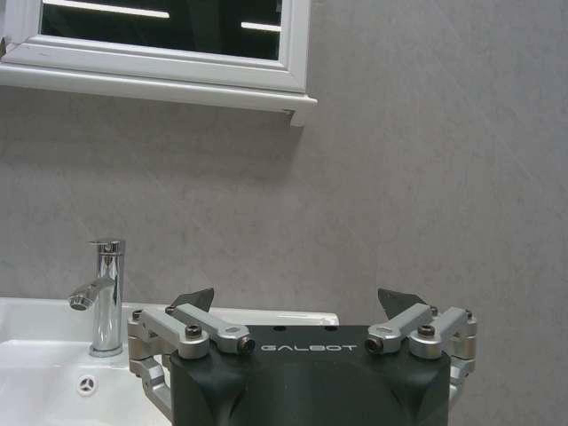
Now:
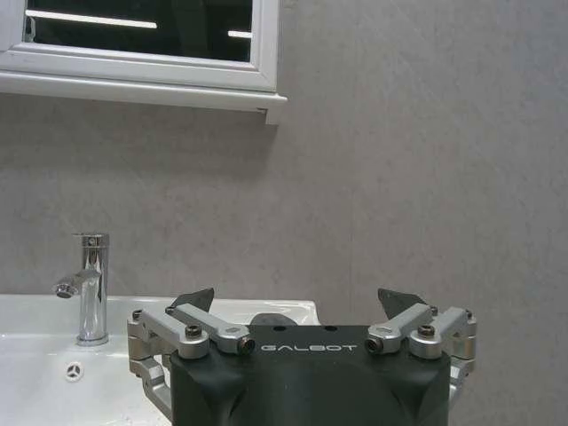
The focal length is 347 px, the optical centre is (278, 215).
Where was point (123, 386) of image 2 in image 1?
[137, 400]
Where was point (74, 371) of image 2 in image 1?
[87, 384]
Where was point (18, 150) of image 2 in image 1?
[31, 148]
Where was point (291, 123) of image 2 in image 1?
[317, 125]
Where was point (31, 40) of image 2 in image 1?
[47, 32]
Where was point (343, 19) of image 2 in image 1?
[375, 14]
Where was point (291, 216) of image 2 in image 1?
[315, 223]
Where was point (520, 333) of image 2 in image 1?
[552, 353]
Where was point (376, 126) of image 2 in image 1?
[407, 130]
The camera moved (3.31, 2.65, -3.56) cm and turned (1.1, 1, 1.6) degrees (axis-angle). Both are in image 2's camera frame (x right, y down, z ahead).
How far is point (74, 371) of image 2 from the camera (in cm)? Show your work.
Match in image 1: (87, 384)
Lens distortion: small
Corrected for the turn = (87, 384) rotated by (-1.1, -1, -1.6) degrees = (82, 400)
Parallax in y = 400 - 371 = 29 px
Pixels from centre = 400 - 215 = 185 px
Depth = (focal length × move down - pixels from centre × move ahead) / parallax = (347 × 2.65 - 185 × (-3.56)) / 29 = (919.55 - (-658.6)) / 29 = 1578.15 / 29 = 54.4 cm
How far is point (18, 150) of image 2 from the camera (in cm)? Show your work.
Match in image 1: (31, 148)
Lens distortion: small
Corrected for the turn = (31, 148) rotated by (-1.1, -1, -1.6) degrees = (21, 161)
Parallax in y = 161 - 150 = 11 px
Pixels from centre = 161 - 215 = -54 px
Depth = (focal length × move down - pixels from centre × move ahead) / parallax = (347 × 2.65 - (-54) × (-3.56)) / 11 = (919.55 - 192.24) / 11 = 727.31 / 11 = 66.1 cm
